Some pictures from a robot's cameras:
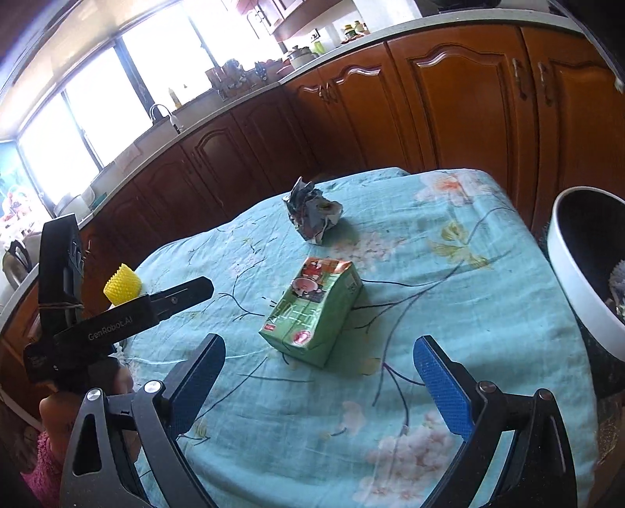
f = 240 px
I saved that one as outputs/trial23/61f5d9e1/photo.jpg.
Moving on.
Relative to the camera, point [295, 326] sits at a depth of 17.0 cm.
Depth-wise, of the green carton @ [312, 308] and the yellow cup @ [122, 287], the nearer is the green carton.
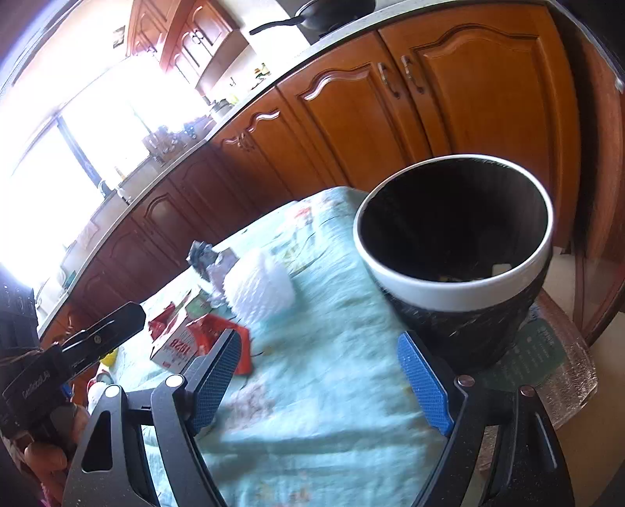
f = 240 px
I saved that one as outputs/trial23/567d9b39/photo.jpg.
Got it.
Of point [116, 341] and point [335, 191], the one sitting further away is point [335, 191].
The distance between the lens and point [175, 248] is 134.7 cm.
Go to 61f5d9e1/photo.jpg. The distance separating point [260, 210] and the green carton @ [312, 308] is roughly 28.8 cm.
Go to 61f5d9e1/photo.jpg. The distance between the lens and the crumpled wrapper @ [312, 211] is 26.6 cm.
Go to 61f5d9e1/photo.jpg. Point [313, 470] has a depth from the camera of 11.3 cm.
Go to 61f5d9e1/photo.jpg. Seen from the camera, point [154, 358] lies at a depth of 25.8 cm.
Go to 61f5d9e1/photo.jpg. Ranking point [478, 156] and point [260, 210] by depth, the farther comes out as point [478, 156].
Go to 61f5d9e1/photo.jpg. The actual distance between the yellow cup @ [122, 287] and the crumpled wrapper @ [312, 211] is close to 44.8 cm.
